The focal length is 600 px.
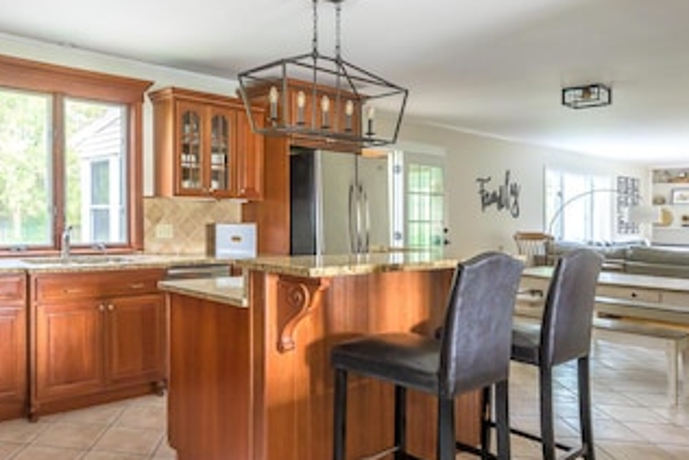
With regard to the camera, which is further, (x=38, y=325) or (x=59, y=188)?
(x=59, y=188)

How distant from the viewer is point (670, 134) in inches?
360

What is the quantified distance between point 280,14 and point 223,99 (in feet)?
3.98

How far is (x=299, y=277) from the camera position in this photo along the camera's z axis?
210 cm

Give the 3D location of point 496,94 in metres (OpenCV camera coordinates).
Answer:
(1.35, -1.29, 6.08)

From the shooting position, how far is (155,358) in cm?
366

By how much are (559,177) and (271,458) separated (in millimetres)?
9631

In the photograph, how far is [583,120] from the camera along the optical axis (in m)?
7.80

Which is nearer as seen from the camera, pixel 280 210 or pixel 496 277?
pixel 496 277

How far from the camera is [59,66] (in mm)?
3635

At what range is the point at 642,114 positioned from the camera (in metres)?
7.43

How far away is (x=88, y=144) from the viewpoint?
4001mm

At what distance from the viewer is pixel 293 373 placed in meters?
2.26

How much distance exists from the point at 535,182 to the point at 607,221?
3280 mm

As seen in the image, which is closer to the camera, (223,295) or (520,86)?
(223,295)

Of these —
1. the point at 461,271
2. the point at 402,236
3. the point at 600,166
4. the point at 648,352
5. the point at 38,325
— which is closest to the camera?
the point at 461,271

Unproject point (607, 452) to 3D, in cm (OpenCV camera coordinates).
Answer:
(125, 110, 338)

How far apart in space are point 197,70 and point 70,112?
119 cm

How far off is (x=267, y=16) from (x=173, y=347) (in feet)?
6.65

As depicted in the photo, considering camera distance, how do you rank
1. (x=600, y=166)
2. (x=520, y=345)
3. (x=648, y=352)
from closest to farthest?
(x=520, y=345) < (x=648, y=352) < (x=600, y=166)

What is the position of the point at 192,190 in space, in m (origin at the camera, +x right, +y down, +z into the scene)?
(-1.15, -0.30, 4.31)

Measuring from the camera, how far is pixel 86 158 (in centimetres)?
399

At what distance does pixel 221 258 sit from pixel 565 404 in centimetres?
241
